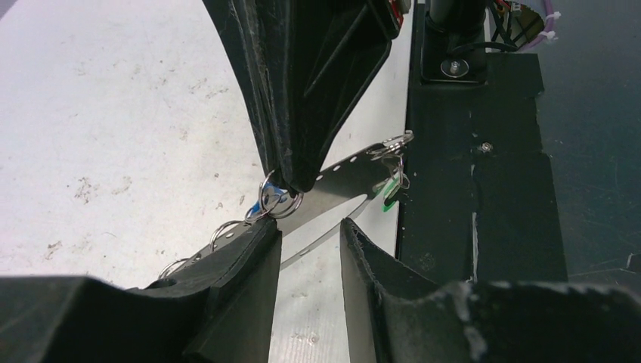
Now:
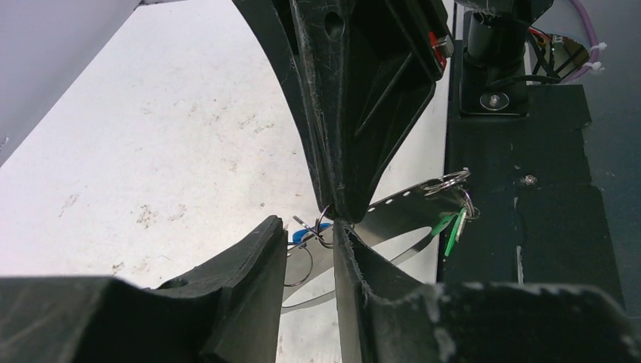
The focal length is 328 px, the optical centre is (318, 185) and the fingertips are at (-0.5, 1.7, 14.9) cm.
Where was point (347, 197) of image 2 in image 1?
[295, 164]
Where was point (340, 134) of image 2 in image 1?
[287, 95]
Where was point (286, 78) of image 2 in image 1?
[225, 27]
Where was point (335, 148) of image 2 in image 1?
[282, 110]
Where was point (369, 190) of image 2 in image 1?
[319, 156]
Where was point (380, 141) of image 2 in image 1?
[332, 103]
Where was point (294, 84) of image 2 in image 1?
[235, 35]
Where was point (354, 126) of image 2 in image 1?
[302, 86]
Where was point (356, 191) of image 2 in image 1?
[305, 157]
